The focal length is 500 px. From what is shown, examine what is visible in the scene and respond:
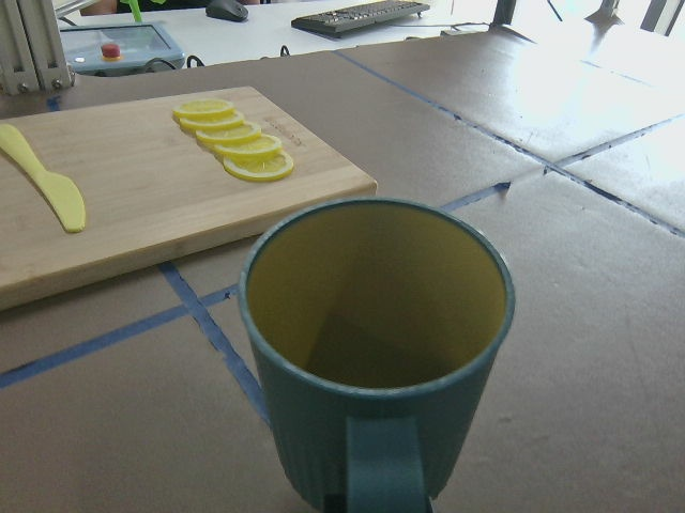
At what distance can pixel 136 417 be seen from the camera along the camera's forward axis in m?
0.246

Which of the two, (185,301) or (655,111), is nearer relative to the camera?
(185,301)

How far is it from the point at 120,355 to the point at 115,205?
0.130 metres

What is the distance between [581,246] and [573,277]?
0.048m

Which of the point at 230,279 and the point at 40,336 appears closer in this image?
the point at 40,336

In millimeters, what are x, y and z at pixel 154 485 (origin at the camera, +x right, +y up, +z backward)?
(-83, -100, -220)

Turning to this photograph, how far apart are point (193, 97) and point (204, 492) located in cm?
42.5

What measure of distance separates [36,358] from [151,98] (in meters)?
0.367

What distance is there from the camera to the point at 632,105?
0.722m

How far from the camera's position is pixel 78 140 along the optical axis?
42.8 centimetres

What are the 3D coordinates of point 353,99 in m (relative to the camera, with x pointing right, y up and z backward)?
(0.013, 0.199, -0.621)

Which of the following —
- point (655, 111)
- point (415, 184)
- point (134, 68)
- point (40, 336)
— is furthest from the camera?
point (134, 68)

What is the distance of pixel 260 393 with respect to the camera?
0.264m

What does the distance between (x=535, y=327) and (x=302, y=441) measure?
8.77 inches

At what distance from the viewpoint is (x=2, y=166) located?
382 mm

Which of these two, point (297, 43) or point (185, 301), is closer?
point (185, 301)

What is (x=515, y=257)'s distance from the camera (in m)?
0.387

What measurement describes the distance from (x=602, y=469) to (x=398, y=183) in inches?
11.36

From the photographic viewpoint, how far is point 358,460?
116 mm

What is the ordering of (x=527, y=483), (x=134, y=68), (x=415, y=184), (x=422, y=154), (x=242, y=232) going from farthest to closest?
(x=134, y=68)
(x=422, y=154)
(x=415, y=184)
(x=242, y=232)
(x=527, y=483)

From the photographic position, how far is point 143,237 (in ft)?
1.089

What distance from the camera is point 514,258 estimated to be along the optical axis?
387 millimetres

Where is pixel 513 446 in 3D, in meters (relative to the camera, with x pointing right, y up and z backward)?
(0.087, -0.096, -0.255)
